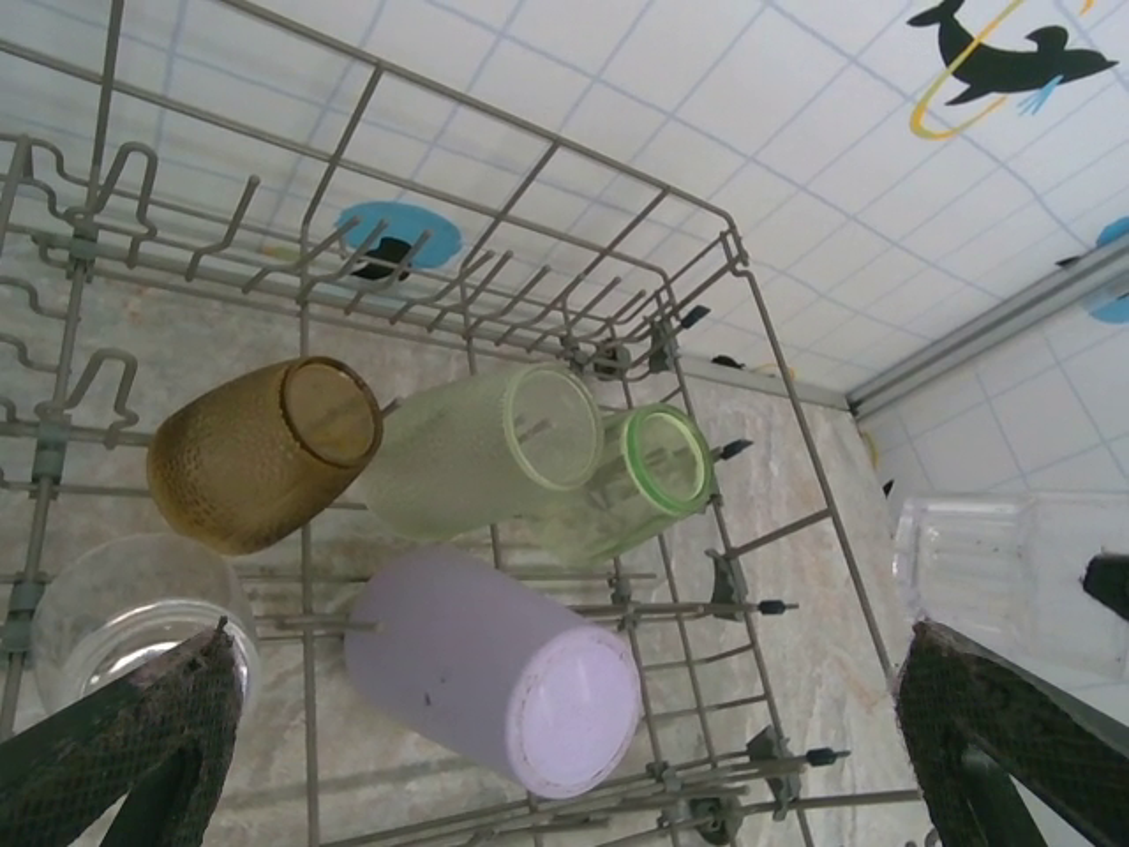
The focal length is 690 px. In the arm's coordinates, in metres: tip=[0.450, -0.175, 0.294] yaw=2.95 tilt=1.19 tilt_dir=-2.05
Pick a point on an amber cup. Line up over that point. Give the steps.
Amber cup: pixel (269, 449)
Where the gripper would land: (180, 827)
Error right in the image ≈ -0.023 m, ignoring height (the point only appears right of the landing spot because of the viewpoint)
Error up in the image ≈ 0.117 m
Image right, in the arm's axes = (cos(yaw), sin(yaw)) = (cos(2.95), sin(2.95)) = (-0.982, 0.190)
Image up, in the arm's axes = (-sin(yaw), cos(yaw)) = (-0.190, -0.982)
Move = error right * image right + error up * image up = -0.023 * (-0.982, 0.190) + 0.117 * (-0.190, -0.982) = (0.000, -0.119) m
Goal = tip + move = (0.450, -0.175) + (0.000, -0.119) = (0.450, -0.294) m
Length of the move = sqrt(0.000^2 + (-0.119)^2) = 0.119 m
Lined up already (within 0.02 m)? 0.119 >= 0.02, so no
